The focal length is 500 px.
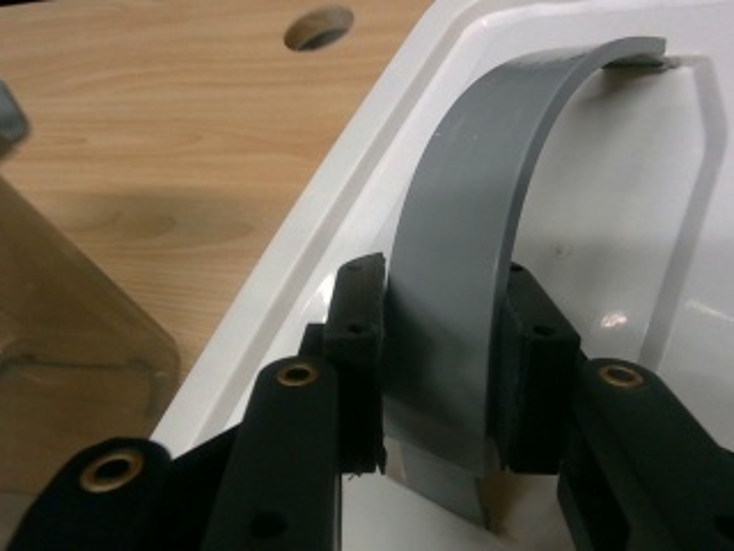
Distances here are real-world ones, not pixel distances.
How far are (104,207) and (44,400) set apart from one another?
0.116 metres

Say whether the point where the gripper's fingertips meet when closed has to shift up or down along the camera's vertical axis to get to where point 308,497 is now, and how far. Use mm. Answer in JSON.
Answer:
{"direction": "down", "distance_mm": 16}

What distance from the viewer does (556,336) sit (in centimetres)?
7.2

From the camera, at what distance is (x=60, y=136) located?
0.352 metres

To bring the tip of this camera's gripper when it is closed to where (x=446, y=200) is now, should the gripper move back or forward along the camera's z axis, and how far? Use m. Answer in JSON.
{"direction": "back", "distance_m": 0.021}

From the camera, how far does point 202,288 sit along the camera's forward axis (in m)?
0.239

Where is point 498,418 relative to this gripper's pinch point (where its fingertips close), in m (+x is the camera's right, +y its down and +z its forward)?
(0.011, 0.018, -0.028)

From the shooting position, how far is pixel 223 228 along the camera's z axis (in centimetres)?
25.6

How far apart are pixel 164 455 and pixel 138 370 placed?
0.590 feet

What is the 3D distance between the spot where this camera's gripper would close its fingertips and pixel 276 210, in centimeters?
15.6

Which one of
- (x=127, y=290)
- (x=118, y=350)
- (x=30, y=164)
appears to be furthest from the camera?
(x=30, y=164)

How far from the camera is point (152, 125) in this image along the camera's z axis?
32.6 centimetres

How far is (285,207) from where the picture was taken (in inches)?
9.87

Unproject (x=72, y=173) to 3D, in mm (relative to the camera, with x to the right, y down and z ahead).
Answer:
(-189, -65, 323)

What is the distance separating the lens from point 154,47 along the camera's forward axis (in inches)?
15.14

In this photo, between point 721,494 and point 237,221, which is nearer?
point 721,494

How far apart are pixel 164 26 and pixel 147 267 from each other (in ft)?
0.810

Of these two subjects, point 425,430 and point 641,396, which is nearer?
point 641,396

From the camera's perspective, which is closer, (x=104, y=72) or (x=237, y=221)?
(x=237, y=221)

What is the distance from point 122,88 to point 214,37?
0.076m

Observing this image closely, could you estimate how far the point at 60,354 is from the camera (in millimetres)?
240

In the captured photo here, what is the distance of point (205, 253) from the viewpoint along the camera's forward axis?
250 millimetres

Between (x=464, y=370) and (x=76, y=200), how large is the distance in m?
0.298

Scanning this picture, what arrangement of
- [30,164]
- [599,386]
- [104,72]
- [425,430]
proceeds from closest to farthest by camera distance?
1. [599,386]
2. [425,430]
3. [30,164]
4. [104,72]

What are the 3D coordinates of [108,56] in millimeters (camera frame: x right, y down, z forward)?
(-205, -174, 400)

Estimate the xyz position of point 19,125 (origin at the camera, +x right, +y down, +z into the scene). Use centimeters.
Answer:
(-11.4, -4.9, 16.5)
